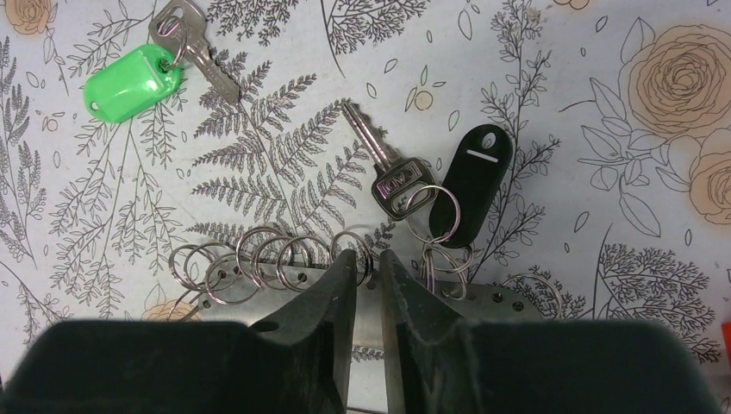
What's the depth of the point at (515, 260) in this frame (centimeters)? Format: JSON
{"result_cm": 14.8}
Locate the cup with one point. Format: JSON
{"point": null}
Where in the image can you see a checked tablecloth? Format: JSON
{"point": null}
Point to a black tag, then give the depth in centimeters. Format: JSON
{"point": [470, 177], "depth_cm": 13.9}
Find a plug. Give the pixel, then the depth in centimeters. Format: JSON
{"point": null, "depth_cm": null}
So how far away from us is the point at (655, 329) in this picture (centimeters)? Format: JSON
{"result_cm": 3.4}
